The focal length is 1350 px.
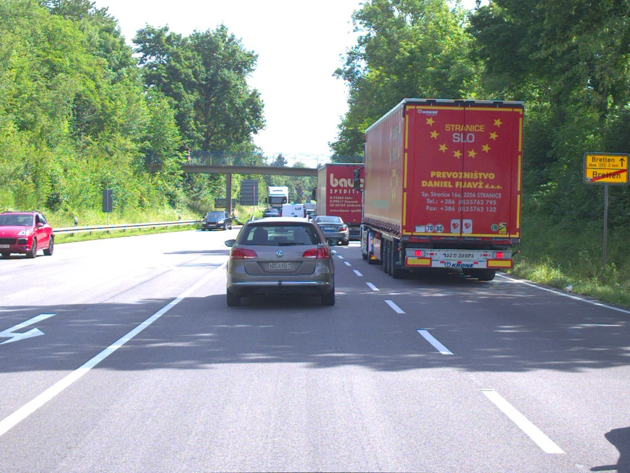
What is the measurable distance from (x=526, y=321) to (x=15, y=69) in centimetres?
6328

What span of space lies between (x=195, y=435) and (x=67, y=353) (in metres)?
5.77

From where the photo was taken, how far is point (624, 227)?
42171 millimetres

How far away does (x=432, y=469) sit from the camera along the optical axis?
27.0 feet

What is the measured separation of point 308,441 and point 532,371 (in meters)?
4.73

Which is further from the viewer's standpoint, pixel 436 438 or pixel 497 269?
pixel 497 269

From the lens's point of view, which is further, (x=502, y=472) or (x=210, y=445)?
(x=210, y=445)

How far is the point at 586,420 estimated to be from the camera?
1021cm

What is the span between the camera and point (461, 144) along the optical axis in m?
28.3

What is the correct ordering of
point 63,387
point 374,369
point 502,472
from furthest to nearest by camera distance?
point 374,369
point 63,387
point 502,472

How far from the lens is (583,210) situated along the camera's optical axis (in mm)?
47151

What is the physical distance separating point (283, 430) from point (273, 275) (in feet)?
36.1

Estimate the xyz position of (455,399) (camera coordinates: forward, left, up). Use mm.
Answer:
(11356, -1180, -1356)

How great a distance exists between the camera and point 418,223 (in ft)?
93.0

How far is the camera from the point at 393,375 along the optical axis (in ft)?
42.6

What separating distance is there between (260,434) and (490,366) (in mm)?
4709

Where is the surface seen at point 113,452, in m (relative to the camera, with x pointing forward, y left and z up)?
(8.80, 1.32, -1.40)

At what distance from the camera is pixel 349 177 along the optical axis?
6833 centimetres

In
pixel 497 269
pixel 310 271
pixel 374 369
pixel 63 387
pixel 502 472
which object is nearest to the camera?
pixel 502 472

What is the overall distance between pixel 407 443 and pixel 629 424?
6.31 feet

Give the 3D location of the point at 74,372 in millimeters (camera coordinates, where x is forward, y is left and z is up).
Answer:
(13098, 2337, -1315)

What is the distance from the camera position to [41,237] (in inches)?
1955

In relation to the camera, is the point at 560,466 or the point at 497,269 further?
the point at 497,269
